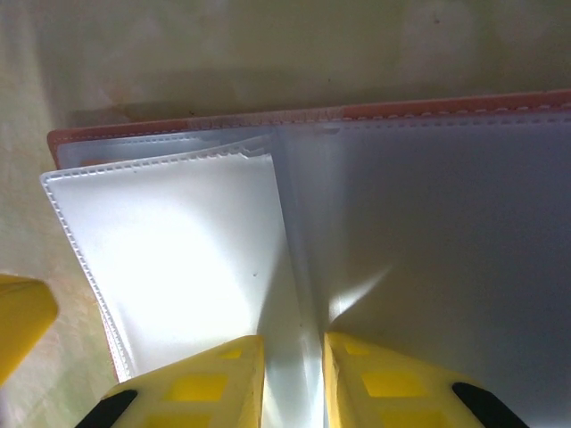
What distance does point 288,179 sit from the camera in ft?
0.270

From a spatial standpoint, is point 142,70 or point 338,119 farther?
point 142,70

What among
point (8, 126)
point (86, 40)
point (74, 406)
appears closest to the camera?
point (86, 40)

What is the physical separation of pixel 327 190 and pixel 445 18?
0.131 ft

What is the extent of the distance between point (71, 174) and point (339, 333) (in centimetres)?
9.6

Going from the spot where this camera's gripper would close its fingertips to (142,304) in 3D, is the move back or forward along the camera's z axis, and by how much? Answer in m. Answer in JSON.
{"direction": "forward", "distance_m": 0.027}

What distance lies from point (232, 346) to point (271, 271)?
0.021 m

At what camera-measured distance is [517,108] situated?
61mm

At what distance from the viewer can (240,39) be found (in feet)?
0.272

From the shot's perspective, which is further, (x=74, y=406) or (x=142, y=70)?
(x=74, y=406)

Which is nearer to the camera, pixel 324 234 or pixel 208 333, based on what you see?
pixel 324 234

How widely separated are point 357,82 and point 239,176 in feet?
0.117

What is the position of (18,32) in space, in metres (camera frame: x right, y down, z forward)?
(-0.093, -0.063, 0.119)

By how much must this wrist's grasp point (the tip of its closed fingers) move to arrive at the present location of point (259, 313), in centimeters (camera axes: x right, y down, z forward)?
(-1.0, -0.8, 0.6)

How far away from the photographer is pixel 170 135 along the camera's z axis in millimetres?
96

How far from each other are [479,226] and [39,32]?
0.144 m

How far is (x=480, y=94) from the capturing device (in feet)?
0.211

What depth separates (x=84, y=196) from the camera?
112 mm

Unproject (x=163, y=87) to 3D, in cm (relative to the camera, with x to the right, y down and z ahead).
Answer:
(-3.5, -3.6, 9.8)

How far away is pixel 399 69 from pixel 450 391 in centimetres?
6.1

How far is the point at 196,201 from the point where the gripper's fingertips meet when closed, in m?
0.048

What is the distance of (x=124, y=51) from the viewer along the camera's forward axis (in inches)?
3.95

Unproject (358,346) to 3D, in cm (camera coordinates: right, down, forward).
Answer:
(1.6, 3.1, 8.1)

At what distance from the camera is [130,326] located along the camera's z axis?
127 mm

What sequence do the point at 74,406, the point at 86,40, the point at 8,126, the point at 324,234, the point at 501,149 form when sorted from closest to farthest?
1. the point at 501,149
2. the point at 324,234
3. the point at 86,40
4. the point at 8,126
5. the point at 74,406

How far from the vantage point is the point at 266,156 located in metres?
0.083

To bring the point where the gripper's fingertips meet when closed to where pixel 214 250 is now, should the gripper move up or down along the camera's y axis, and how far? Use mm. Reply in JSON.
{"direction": "up", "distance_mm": 26}
